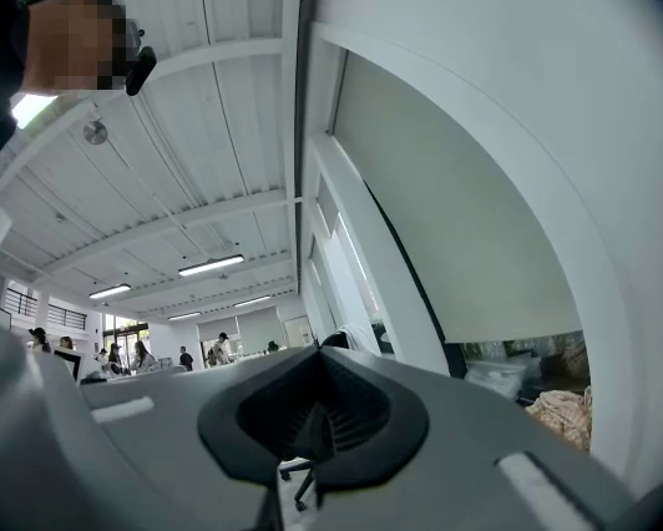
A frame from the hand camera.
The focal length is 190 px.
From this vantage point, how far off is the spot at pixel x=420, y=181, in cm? 76.1cm
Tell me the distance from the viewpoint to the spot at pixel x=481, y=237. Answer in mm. 575mm
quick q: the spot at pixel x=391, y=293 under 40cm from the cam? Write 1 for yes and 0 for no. 0
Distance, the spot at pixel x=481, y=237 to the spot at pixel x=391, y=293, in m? 0.491m
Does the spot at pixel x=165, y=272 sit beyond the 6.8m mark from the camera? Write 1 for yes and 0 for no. 0
